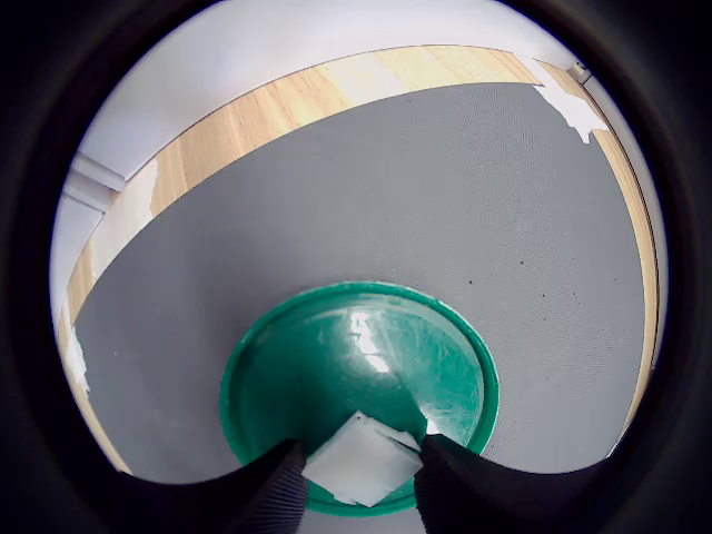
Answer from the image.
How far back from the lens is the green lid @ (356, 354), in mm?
It's roughly 84 mm from the lens.
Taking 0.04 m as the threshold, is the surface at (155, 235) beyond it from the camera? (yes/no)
Yes.
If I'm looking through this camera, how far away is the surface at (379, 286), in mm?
84 mm or so.
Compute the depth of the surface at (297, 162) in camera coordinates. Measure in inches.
Estimated at 3.6 in.
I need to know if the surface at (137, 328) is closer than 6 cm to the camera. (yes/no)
No.
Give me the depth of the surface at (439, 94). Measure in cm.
Roughly 9.7 cm.
